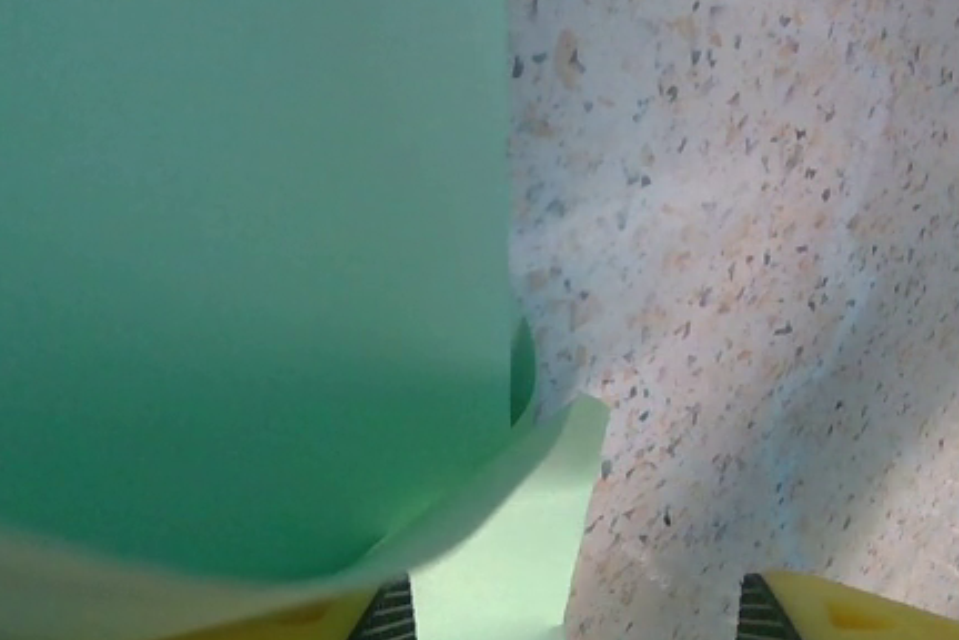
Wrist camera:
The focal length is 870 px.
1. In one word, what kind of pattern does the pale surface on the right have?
Speckled
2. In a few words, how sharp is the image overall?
Somewhat soft and grainy
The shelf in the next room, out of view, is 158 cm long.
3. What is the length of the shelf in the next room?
The shelf in the next room is 158 cm long.
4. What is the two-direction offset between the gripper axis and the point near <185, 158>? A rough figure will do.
Left by 3 cm / up by 5 cm.
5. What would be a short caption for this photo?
Curved green sheet between yellow gripper fingers
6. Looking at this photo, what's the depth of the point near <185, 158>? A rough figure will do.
6 cm.
